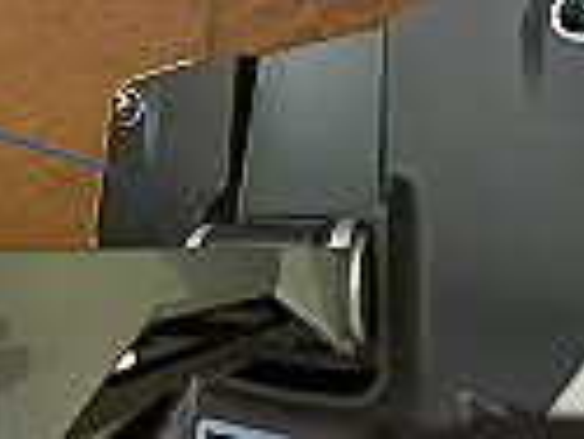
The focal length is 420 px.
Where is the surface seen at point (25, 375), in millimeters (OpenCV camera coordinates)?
(-84, 50, 129)

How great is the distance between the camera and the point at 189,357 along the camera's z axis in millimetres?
205

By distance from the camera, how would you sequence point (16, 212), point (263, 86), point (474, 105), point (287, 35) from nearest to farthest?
point (474, 105), point (263, 86), point (287, 35), point (16, 212)

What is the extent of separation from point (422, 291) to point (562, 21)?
0.266 meters

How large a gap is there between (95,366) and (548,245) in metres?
0.363

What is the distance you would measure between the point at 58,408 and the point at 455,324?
0.329 metres

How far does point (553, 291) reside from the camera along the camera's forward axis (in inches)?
14.18

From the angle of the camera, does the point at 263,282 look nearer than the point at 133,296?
No

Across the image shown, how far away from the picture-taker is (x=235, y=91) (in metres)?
0.533

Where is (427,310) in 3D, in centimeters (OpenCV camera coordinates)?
(12.2, 8.2, 38.8)

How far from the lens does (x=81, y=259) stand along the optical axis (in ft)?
0.482

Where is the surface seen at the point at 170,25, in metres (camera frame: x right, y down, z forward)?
(-0.265, -0.423, 0.906)

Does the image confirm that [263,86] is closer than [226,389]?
No

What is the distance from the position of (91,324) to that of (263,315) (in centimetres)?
16.3

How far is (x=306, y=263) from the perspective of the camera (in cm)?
29.5

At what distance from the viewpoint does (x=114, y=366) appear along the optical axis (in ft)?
0.514

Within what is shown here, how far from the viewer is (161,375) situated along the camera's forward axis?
7.35 inches

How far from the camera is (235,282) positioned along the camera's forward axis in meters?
0.222

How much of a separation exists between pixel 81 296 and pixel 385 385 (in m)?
0.296

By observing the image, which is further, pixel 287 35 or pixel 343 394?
pixel 287 35

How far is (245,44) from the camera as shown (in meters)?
0.841

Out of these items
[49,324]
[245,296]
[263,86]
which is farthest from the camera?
[263,86]

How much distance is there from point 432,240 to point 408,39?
212 mm
